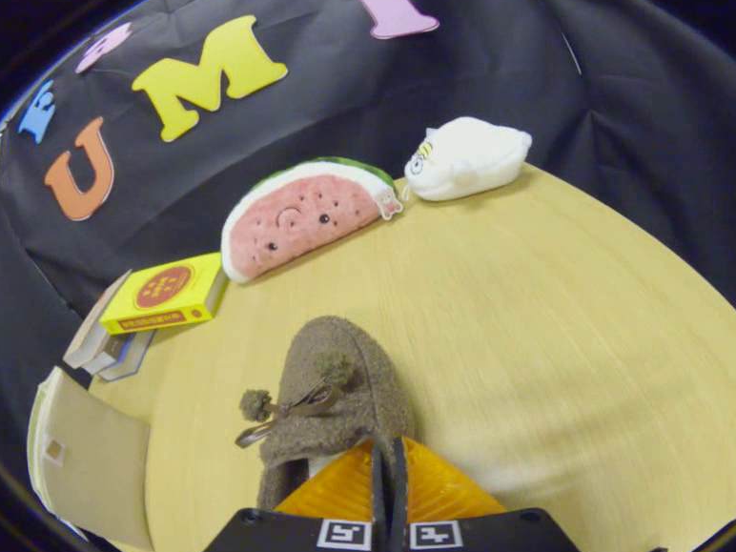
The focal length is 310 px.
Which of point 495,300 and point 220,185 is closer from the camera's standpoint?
point 495,300

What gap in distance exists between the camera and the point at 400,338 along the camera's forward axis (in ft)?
0.885

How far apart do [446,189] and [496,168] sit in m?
0.082

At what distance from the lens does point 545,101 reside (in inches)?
22.77

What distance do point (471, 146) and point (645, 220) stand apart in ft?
1.985

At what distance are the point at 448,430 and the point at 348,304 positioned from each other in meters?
0.204

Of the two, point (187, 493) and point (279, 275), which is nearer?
point (187, 493)

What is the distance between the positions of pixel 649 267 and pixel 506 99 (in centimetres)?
63.8

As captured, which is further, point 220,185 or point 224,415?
point 220,185

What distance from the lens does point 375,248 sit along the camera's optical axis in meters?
0.437

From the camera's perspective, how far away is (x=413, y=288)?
32.8 centimetres

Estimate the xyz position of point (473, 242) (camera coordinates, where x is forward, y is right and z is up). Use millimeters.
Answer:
(360, 128, 49)

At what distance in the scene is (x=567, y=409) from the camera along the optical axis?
0.150m

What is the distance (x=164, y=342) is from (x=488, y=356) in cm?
55.9

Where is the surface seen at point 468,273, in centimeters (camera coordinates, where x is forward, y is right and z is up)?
(31.3, 10.6, 0.5)

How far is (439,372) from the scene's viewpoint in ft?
0.728

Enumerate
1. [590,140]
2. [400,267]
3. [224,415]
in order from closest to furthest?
[224,415]
[400,267]
[590,140]

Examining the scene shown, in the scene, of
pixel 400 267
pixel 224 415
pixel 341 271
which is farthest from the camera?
pixel 341 271

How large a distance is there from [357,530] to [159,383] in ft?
1.557

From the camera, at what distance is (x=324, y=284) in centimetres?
40.8

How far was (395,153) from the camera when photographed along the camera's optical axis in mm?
691

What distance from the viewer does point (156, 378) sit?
389 mm

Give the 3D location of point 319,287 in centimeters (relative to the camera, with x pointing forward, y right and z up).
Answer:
(40.8, -6.5, -1.7)
